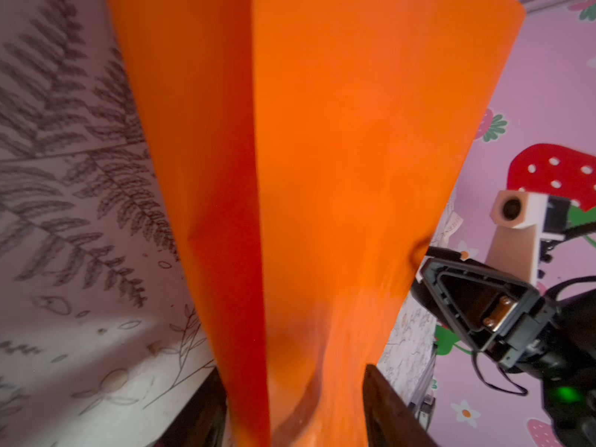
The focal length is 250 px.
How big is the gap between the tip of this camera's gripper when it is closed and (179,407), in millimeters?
58

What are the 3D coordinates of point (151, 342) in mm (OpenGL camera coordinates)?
(-58, -44, -96)

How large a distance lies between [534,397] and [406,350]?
1.296 feet

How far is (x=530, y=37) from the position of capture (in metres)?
0.524

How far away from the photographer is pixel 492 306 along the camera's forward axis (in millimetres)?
207

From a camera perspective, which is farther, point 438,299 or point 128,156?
point 438,299

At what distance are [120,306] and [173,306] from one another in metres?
0.019

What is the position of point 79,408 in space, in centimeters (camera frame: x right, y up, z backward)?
(-7.3, -5.8, -8.0)

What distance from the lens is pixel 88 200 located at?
0.077m

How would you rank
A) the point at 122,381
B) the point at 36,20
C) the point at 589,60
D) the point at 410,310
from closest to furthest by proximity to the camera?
the point at 36,20 → the point at 122,381 → the point at 410,310 → the point at 589,60

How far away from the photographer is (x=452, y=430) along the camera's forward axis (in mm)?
640

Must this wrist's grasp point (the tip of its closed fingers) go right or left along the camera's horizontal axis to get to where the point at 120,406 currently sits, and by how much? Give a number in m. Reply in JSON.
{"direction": "left", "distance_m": 0.064}

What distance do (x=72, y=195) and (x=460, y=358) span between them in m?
0.802

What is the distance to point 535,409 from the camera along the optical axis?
532mm

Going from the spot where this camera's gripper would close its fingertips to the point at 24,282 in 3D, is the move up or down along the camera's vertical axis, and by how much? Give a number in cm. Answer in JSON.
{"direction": "up", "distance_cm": 4.0}

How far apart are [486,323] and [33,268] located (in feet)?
0.899

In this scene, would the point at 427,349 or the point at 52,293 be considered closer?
the point at 52,293

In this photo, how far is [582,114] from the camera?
18.87 inches

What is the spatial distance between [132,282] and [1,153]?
47mm

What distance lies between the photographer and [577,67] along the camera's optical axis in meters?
0.484

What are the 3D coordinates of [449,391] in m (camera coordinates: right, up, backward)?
(0.400, -0.414, -0.643)

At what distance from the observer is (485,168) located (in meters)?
0.576

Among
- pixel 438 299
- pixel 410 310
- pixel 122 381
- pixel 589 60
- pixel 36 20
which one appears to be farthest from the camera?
pixel 589 60

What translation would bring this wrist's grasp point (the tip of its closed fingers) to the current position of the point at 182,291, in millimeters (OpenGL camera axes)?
(-47, 28, -11)

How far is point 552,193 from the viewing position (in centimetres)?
50.7

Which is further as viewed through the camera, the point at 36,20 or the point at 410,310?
the point at 410,310

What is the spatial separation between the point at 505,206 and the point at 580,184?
0.419 meters
